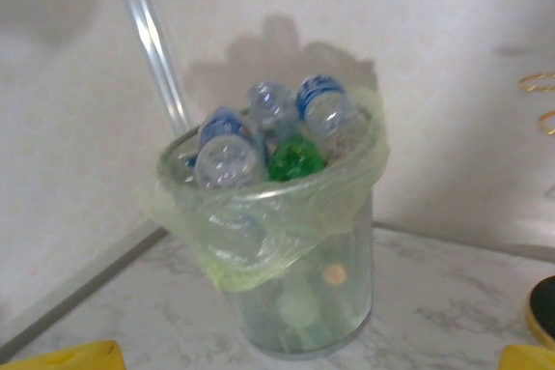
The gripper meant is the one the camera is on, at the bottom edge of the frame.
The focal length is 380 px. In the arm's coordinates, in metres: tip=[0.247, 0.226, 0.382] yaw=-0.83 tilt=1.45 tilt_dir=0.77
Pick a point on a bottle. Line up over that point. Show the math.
Bottle: at (331, 116)
Going straight down, the gripper lands: below the image
Offset right in the image ≈ 0.011 m
Offset up in the image ≈ 0.365 m
Image right, in the arm's axes = (cos(yaw), sin(yaw)) = (cos(-0.83), sin(-0.83)) = (0.675, -0.738)
Image up, in the arm's axes = (-sin(yaw), cos(yaw)) = (0.738, 0.675)
Move = offset right × image right + offset up × image up = 0.011 × (0.675, -0.738) + 0.365 × (0.738, 0.675) = (0.277, 0.238) m
Goal = tip + move = (0.247, 0.226) + (0.277, 0.238) = (0.524, 0.464) m
Distance to move = √(0.277² + 0.238²) = 0.365 m
Already lined up (within 0.02 m)? 0.365 ≥ 0.02, so no
